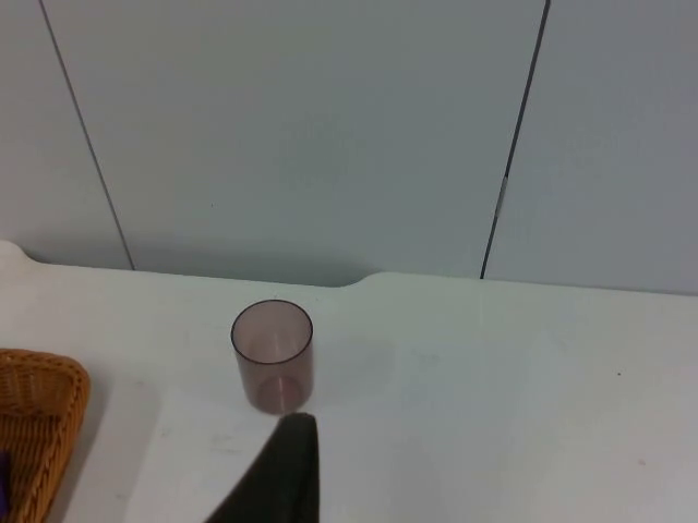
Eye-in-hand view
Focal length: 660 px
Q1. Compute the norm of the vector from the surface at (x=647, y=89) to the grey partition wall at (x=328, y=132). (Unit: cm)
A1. ~26.8 centimeters

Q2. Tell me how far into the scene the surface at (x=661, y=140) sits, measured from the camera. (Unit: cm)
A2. ~57.8 centimeters

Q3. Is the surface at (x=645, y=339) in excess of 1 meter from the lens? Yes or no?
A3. no

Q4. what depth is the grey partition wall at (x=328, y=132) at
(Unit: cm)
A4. ~61.0 centimeters

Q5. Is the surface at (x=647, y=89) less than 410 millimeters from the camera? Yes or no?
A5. no

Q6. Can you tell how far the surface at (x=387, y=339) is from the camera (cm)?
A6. ~69.0 centimeters

